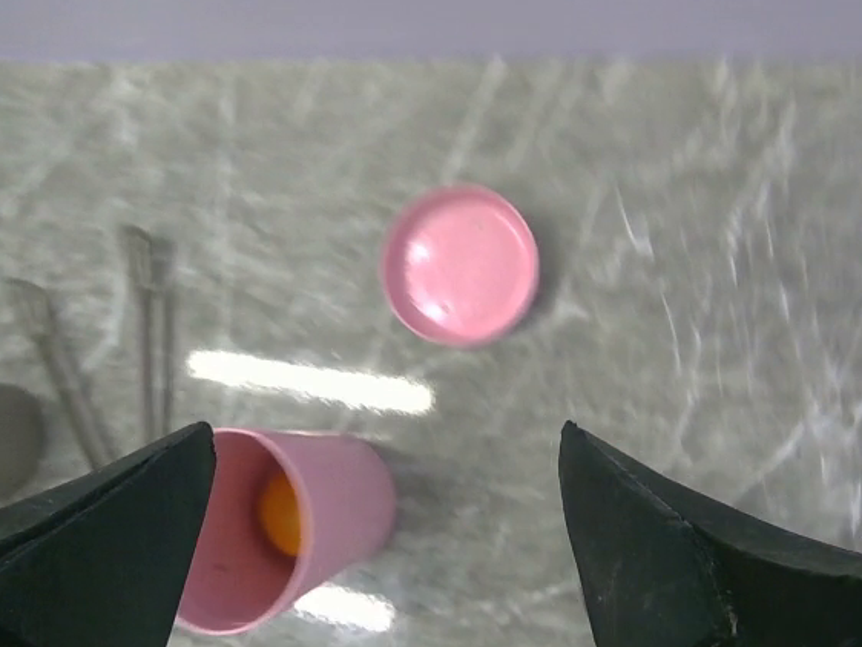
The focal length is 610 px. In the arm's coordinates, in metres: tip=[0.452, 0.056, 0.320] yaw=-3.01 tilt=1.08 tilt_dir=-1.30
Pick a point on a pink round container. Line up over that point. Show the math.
Pink round container: pixel (244, 581)
Where the gripper would land: (504, 464)
Offset right in the picture: about -0.159 m
Offset up in the picture: about -0.077 m
Picture right, in the arm's axes = (cos(yaw), sin(yaw)) = (cos(-3.01), sin(-3.01)) = (-0.991, -0.131)
Picture up, in the arm's axes = (-sin(yaw), cos(yaw)) = (0.131, -0.991)
Move = offset right * picture right + offset up * picture up = -0.159 * (-0.991, -0.131) + (-0.077) * (0.131, -0.991) = (0.147, 0.097) m
Target = tip + move = (0.452, 0.056) + (0.147, 0.097) = (0.599, 0.153) m
Distance to move = sqrt(0.147^2 + 0.097^2) = 0.176 m
Lined up before the move (within 0.02 m)? 0.176 >= 0.02, so no
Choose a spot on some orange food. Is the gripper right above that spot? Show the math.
Orange food: pixel (278, 500)
Where the gripper would land: (504, 464)
Offset right in the picture: about -0.159 m
Offset up in the picture: about -0.027 m
Picture right, in the arm's axes = (cos(yaw), sin(yaw)) = (cos(-3.01), sin(-3.01)) = (-0.991, -0.131)
Picture up, in the arm's axes = (-sin(yaw), cos(yaw)) = (0.131, -0.991)
Move = offset right * picture right + offset up * picture up = -0.159 * (-0.991, -0.131) + (-0.027) * (0.131, -0.991) = (0.154, 0.048) m
Target = tip + move = (0.452, 0.056) + (0.154, 0.048) = (0.606, 0.104) m
Distance to move = sqrt(0.154^2 + 0.048^2) = 0.161 m
Lined up (within 0.02 m)? 0.161 >= 0.02, so no
